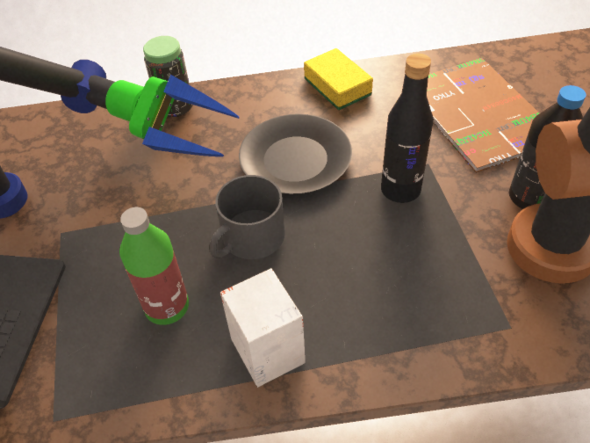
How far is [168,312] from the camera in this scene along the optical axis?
789 millimetres

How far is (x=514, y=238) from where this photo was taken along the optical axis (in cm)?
83.9

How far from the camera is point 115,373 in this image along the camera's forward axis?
2.518 ft

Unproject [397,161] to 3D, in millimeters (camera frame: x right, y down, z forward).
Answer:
(141, -83, 867)

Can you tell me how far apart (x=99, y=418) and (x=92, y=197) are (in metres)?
0.369

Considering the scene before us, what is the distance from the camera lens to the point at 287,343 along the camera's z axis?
70.8 cm

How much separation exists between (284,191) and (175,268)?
0.241 metres

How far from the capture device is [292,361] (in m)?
0.748

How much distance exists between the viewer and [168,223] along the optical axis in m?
0.920

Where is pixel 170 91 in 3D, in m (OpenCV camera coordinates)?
(-0.175, -0.182, 0.862)

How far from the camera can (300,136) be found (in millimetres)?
1022

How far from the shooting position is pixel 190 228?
2.992 ft

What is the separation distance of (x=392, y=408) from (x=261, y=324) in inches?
7.55

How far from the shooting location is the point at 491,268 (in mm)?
849

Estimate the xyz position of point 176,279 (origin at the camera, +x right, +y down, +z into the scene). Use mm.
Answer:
(-148, 72, 762)
